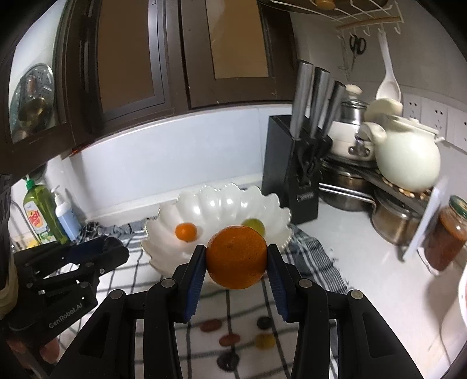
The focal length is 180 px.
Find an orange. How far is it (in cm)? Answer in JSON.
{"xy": [235, 252], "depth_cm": 10.8}
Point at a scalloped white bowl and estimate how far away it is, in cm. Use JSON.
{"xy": [213, 209], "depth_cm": 43.7}
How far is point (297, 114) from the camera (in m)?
0.249
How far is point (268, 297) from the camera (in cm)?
24.9
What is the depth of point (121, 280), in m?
0.286
